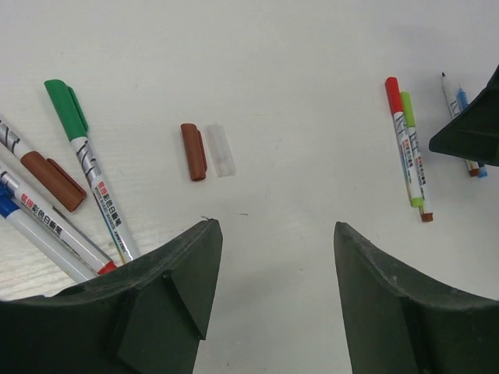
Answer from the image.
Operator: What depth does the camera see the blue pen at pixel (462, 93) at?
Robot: 41.7 centimeters
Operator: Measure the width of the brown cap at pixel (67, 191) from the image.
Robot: 1.4 centimeters
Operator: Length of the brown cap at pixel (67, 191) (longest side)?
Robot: 4.1 centimeters
